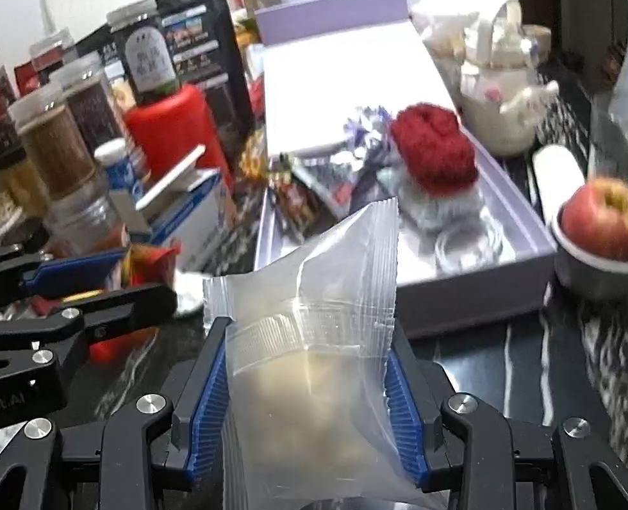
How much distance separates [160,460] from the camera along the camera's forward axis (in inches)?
2.61

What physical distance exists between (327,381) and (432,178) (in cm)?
25.8

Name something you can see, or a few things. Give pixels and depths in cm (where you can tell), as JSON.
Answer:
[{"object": "red apple", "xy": [606, 218], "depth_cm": 21.7}, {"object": "open lavender box", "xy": [476, 298], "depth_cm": 26.1}, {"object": "red canister", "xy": [171, 127], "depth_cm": 38.8}, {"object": "clear plastic pouch", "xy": [308, 343]}, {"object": "small metal cup", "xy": [594, 271], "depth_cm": 23.0}]

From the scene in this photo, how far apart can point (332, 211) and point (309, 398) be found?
0.291 m

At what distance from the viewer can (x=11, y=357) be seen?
0.297ft

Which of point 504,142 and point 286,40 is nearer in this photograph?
point 504,142

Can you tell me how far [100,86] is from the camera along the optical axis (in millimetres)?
323

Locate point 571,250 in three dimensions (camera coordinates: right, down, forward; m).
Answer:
(0.181, 0.000, 0.237)

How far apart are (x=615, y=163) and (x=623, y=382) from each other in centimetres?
19.8

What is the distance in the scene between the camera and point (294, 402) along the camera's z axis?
87mm

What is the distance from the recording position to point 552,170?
0.357m

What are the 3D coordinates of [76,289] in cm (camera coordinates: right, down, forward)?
(-11.2, 1.8, 16.3)

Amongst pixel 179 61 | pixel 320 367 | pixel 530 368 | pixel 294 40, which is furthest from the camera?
pixel 294 40

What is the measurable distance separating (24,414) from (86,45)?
50.6 cm

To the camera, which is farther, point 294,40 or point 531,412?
point 294,40

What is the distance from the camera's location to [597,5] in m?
1.997

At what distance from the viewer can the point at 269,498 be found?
9.5cm

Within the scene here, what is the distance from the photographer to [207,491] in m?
0.219
